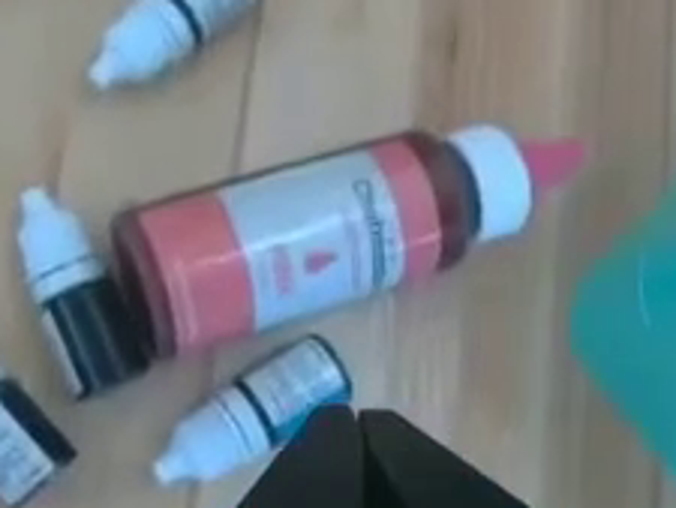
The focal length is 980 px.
the pink bottle width (mm)	32
the pink bottle distance to camera (mm)	210
